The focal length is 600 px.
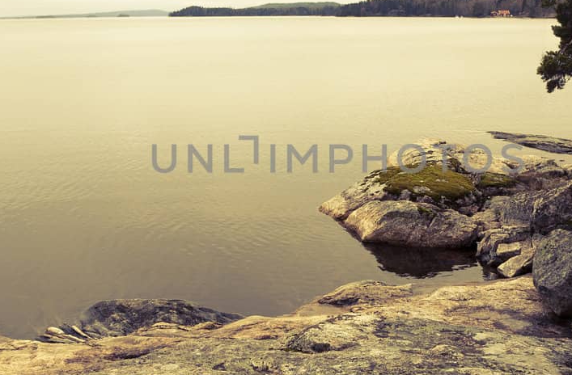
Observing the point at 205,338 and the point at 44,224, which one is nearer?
the point at 205,338

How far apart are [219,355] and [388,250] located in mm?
14209

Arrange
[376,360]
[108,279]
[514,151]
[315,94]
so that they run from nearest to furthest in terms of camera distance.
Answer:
[376,360] < [108,279] < [514,151] < [315,94]

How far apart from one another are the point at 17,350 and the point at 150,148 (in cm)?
3209

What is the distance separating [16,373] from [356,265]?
13291 mm

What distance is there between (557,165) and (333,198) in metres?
13.2

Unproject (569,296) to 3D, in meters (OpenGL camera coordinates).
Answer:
(6.90, -2.63, -14.16)

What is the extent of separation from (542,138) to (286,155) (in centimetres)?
2064

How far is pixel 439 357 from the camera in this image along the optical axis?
1112 cm

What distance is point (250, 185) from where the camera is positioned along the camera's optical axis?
119 feet

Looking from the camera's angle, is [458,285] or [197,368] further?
[458,285]

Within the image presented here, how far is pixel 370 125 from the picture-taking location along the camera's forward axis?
180ft

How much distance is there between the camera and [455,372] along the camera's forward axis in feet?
34.2

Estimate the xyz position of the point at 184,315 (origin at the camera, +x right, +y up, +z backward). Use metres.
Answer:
(-2.96, -3.78, -18.41)

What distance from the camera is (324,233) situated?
2762cm

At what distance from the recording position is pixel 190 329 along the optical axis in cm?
1682

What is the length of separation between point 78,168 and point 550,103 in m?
54.2

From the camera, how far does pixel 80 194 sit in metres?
35.0

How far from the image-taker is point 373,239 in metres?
26.2

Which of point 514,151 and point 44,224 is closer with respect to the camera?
point 44,224

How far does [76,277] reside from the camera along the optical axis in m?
23.7

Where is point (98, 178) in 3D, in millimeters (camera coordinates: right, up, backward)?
(-11599, 654, -38730)

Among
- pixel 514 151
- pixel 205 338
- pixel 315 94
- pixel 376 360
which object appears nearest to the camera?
pixel 376 360
